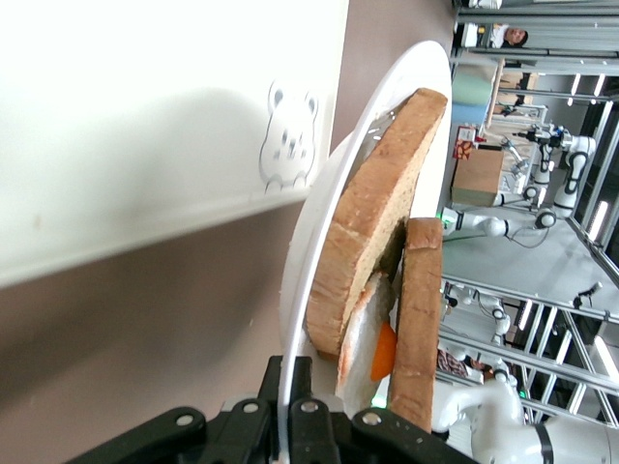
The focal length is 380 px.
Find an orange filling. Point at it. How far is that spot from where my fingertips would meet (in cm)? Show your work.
Where the fingertips would meet: pixel (288, 377), depth ≈ 16.4 cm
Orange filling: pixel (383, 362), depth ≈ 18.1 cm
Ahead = object depth − fingertip depth = 18.1 − 16.4 = 1.7 cm
Right of the fingertips ≈ 4.5 cm
Down from the fingertips ≈ -0.2 cm
Straight-line distance = √(ahead² + right² + down²) = √(1.7² + 4.5² + (-0.2)²) = 4.8 cm
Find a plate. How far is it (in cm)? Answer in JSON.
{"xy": [422, 67], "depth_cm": 17.7}
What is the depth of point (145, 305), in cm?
23.4
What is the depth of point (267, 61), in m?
0.295
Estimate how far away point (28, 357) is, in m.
0.175
